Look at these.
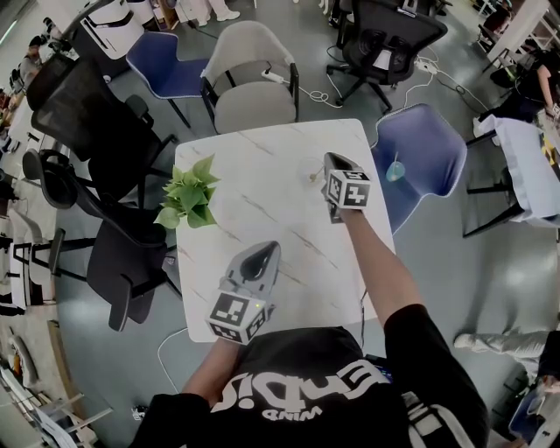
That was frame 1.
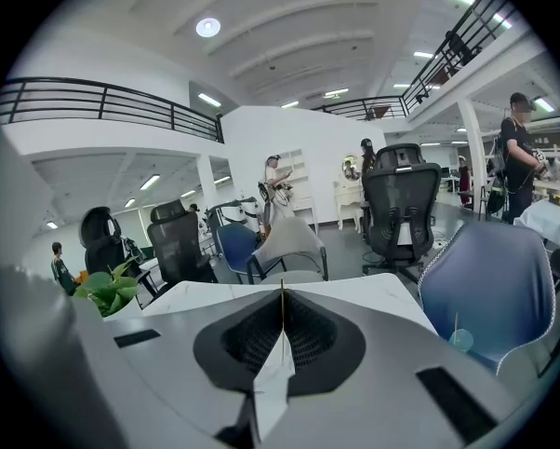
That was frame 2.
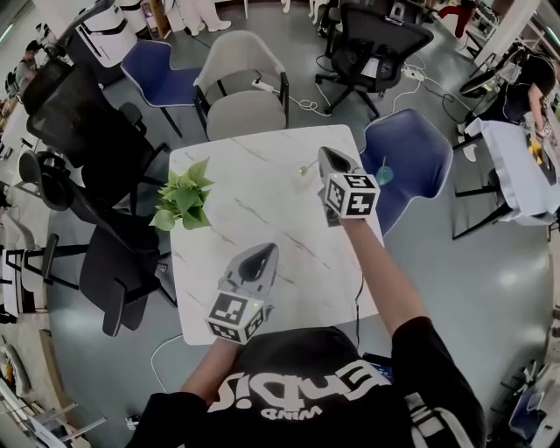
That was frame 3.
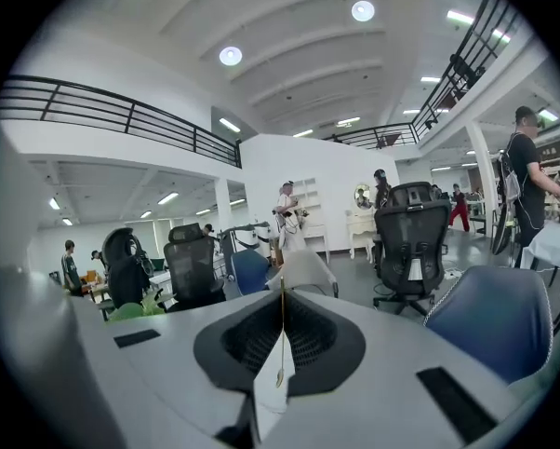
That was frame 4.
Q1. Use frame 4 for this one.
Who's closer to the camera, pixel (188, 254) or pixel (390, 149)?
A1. pixel (188, 254)

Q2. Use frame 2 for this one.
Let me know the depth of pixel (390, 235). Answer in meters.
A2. 0.85 m

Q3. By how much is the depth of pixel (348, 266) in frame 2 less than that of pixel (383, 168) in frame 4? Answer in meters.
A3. 1.05 m

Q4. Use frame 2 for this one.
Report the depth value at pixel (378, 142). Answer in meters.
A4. 2.37 m

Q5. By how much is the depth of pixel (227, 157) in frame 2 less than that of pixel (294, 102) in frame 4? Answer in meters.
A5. 1.29 m

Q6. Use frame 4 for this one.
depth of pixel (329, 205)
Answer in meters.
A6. 3.01 m

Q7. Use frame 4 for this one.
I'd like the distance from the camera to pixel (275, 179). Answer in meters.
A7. 3.48 m

